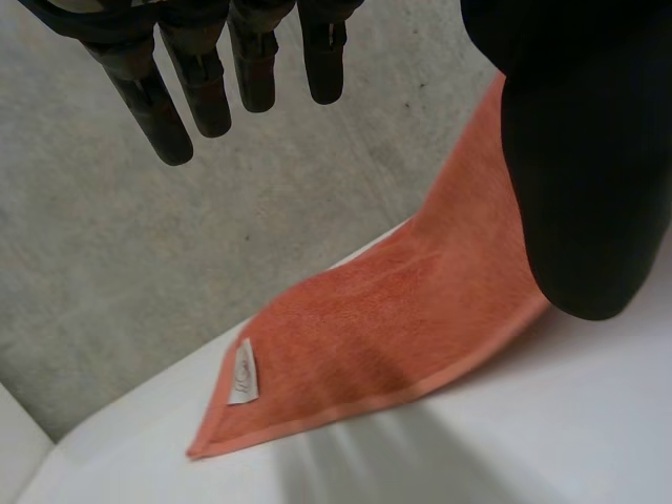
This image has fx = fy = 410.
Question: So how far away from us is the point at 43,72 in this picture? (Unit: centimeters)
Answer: 49.6 centimeters

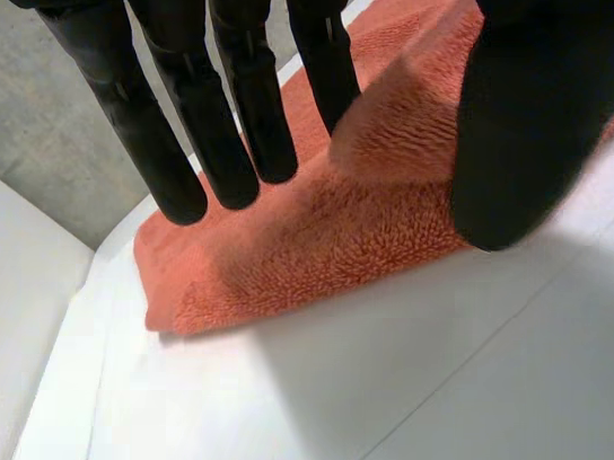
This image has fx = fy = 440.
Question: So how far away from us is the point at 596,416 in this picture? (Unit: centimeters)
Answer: 10.1 centimeters

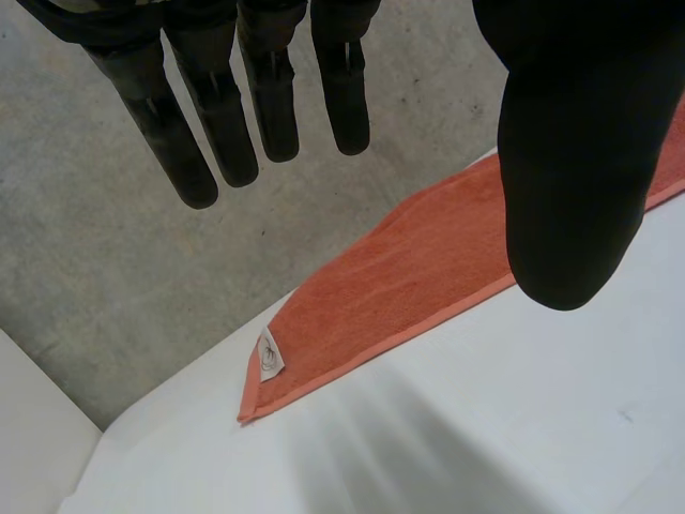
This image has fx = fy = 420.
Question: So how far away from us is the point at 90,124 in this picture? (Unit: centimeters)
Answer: 55.9 centimeters

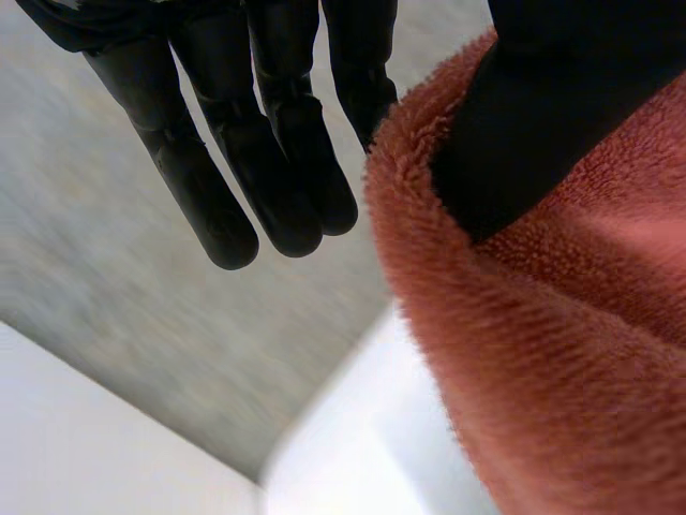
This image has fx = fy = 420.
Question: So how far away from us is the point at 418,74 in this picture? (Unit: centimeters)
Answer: 57.0 centimeters

